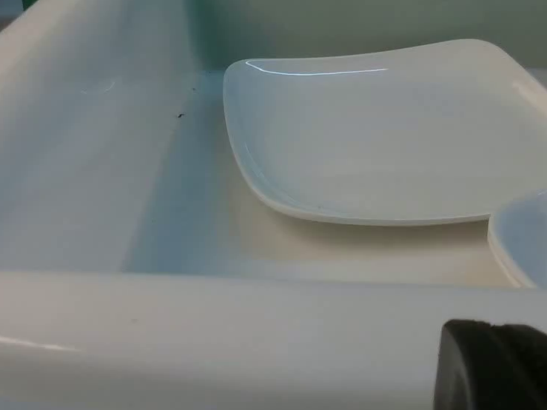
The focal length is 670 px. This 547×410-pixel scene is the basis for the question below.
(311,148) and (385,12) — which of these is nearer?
(311,148)

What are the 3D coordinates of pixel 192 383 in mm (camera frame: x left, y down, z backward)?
(17, 37, -140)

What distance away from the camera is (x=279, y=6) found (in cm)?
58.1

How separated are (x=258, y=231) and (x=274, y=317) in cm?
25.5

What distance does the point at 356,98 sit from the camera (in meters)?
0.51

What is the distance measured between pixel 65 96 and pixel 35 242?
78 millimetres

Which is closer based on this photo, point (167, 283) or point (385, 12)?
point (167, 283)

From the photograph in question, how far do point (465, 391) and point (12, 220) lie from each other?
0.21m

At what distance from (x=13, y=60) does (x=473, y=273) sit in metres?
0.26

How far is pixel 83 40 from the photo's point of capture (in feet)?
1.11

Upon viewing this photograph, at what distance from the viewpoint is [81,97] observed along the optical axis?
1.088ft

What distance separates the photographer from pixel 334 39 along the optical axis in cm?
59.6

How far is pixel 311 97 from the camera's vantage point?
514mm

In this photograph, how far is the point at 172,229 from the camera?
0.41 m

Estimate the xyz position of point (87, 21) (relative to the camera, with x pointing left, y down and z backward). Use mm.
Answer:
(98, -97, -347)

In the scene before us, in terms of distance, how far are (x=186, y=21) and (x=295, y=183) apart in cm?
22.6

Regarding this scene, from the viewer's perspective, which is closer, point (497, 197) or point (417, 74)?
point (497, 197)

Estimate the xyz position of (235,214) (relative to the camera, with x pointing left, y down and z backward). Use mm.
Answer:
(24, 6, -416)

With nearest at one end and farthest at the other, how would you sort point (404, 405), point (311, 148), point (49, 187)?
point (404, 405)
point (49, 187)
point (311, 148)

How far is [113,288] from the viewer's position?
0.16 metres

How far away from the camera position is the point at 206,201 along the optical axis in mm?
430

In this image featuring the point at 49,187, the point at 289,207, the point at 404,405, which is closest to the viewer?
the point at 404,405
